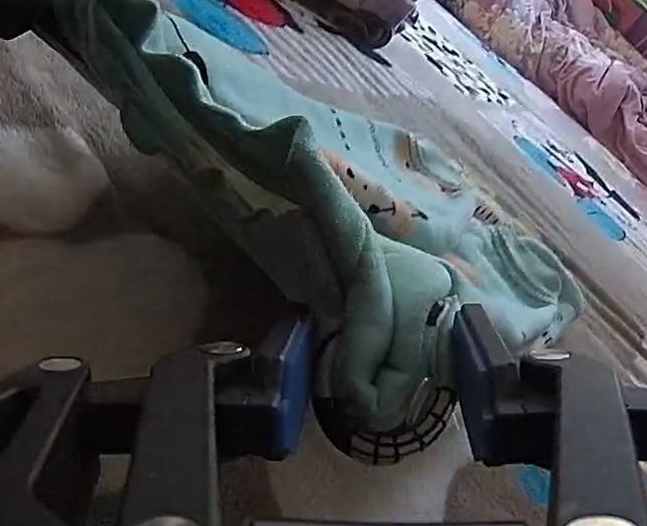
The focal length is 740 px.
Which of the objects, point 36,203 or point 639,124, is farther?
point 639,124

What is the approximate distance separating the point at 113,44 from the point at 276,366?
0.342 ft

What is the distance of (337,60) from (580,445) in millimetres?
568

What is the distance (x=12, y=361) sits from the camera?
20.2 centimetres

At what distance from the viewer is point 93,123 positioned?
303 mm

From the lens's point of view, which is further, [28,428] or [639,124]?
[639,124]

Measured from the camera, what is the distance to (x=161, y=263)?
26.8 centimetres

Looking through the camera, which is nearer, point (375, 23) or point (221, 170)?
point (221, 170)

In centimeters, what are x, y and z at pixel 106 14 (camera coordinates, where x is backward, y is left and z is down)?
(-16.7, 5.3, -5.8)

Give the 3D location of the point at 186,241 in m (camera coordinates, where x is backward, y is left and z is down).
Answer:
(-0.286, 0.053, -0.008)

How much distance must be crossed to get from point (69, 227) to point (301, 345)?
0.161m

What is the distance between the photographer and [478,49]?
1.288m

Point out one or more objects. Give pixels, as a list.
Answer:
- garment [334,210]

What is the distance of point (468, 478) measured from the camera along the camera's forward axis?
0.282m

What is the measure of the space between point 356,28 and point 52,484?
0.694m

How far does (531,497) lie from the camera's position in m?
0.298

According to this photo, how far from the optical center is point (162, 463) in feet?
0.240

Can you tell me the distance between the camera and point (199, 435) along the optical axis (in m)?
0.079
